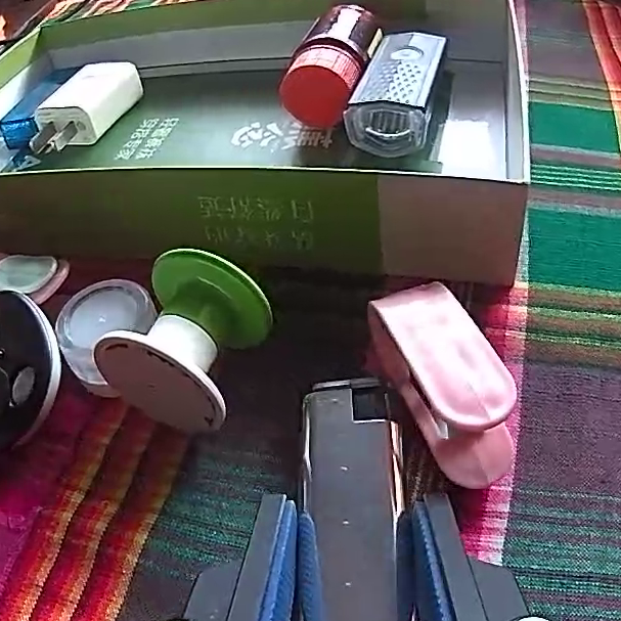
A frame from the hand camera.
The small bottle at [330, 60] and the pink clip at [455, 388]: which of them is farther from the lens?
The small bottle.
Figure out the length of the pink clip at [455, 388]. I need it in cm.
4.6 cm.
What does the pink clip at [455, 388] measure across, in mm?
21 mm.
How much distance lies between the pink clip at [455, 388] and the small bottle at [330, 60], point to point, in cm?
14.2 cm.
